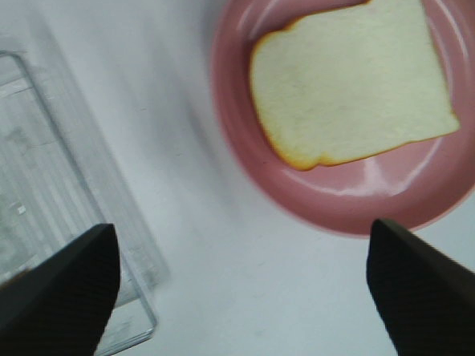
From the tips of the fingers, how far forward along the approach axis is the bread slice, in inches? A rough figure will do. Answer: 6
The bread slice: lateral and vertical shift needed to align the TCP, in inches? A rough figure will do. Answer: 3 to the right, then 1 up
